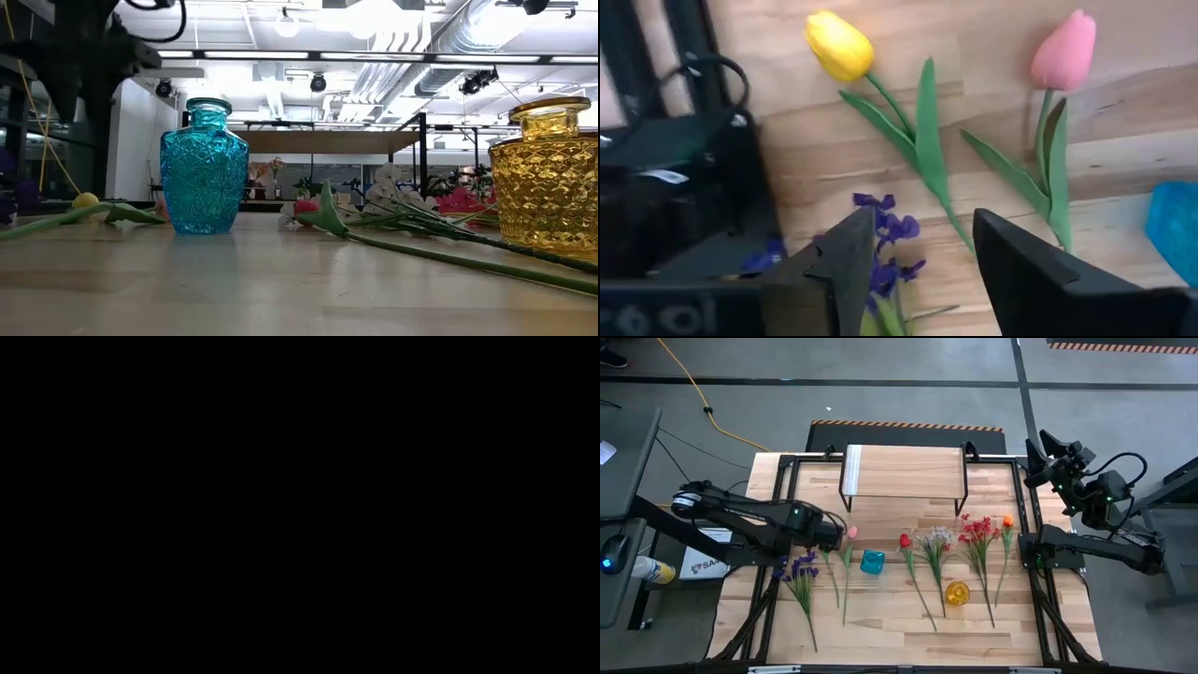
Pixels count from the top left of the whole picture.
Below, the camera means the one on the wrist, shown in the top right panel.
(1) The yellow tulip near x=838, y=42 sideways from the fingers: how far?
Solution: left 4.9 centimeters
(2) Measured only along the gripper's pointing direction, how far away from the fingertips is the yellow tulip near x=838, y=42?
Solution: 10.2 centimeters
